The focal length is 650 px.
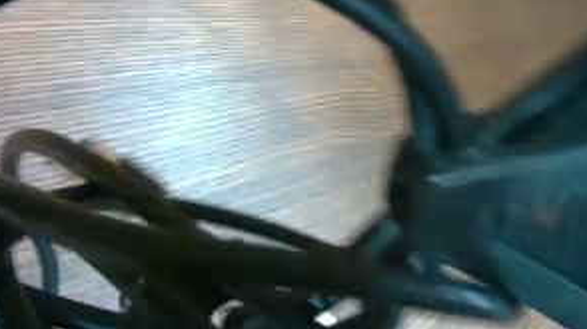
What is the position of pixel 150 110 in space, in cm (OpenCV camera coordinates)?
(-6.1, -2.4, 29.8)

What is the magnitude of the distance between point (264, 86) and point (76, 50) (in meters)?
0.10

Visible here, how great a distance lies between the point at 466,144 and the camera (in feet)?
0.37

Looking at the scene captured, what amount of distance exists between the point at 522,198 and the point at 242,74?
23.8 cm

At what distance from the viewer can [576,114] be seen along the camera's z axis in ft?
0.38

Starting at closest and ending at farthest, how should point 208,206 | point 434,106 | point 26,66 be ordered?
1. point 434,106
2. point 26,66
3. point 208,206

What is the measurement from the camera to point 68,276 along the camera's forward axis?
27.5cm

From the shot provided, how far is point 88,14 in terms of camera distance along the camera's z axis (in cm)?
27.5

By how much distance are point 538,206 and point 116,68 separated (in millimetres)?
214

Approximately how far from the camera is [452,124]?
110mm

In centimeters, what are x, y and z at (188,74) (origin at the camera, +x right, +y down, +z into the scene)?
(-4.7, -4.2, 31.1)

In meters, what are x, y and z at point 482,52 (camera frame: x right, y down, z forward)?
(0.156, -0.093, 0.517)

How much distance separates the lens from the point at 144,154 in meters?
0.30

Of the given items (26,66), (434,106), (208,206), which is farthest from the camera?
(208,206)

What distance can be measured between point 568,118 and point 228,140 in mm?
229

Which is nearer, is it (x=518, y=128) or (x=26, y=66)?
(x=518, y=128)

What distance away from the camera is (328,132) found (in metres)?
0.39

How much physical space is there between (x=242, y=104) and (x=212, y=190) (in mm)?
46

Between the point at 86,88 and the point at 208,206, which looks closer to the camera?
the point at 86,88

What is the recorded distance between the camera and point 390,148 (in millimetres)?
429

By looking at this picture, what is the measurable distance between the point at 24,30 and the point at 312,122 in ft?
0.53

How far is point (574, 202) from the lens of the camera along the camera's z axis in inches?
4.44

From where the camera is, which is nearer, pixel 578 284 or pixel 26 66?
pixel 578 284
